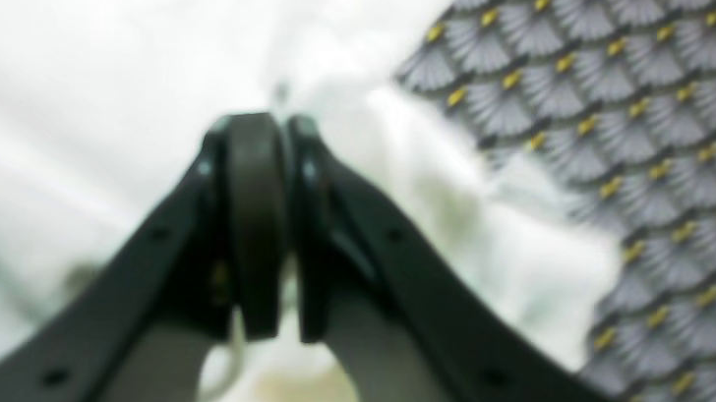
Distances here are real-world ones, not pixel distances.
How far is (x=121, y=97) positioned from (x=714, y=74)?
25.7cm

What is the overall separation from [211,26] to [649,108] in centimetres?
19.1

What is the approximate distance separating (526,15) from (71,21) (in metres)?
0.179

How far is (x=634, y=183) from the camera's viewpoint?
0.803 feet

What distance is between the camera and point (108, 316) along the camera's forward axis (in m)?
0.064

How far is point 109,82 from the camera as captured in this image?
15.9 centimetres

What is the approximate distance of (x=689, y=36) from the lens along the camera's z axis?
0.866 feet

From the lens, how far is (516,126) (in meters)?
0.229

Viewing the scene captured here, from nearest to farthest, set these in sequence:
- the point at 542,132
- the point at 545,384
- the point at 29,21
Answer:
the point at 545,384, the point at 29,21, the point at 542,132

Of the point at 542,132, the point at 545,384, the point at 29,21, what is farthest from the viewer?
the point at 542,132

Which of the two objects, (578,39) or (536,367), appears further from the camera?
(578,39)

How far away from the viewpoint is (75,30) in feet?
0.516

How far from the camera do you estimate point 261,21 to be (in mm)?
180

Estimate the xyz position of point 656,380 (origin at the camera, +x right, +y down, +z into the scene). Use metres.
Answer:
(0.118, 0.072, 0.237)

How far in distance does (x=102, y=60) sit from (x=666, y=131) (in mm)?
232

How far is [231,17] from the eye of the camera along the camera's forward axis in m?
0.177

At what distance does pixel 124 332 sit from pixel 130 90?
0.391 feet

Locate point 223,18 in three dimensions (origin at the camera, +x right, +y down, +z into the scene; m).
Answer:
(-0.046, -0.062, 0.176)

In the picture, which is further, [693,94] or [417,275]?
[693,94]

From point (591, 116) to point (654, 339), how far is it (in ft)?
0.311

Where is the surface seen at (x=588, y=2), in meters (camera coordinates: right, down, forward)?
(0.098, -0.086, 0.248)

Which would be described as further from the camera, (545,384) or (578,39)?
(578,39)

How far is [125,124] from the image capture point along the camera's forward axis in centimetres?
15.8
